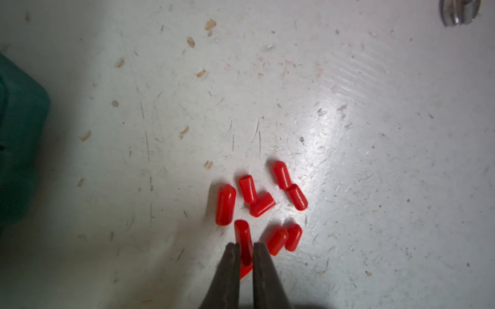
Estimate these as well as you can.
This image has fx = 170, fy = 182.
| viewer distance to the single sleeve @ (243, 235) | 111 mm |
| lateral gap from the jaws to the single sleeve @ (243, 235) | left: 2 mm |
